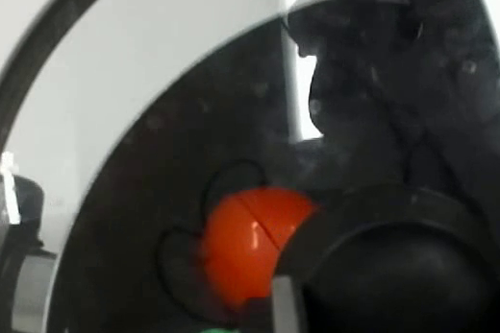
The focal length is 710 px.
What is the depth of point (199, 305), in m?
0.223
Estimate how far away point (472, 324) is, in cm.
16.1
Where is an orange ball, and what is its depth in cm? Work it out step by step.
Pixel: (254, 221)
Edges: (217, 295), (275, 187)
Size in pixels = sqrt((275 - 217)**2 + (295 - 187)**2) = 123 px
True size ~ 3.8 cm
Distance from the camera = focal length * true size / size in pixels = 710 * 3.8 / 123 = 21.9 cm
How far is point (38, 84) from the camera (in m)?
0.223
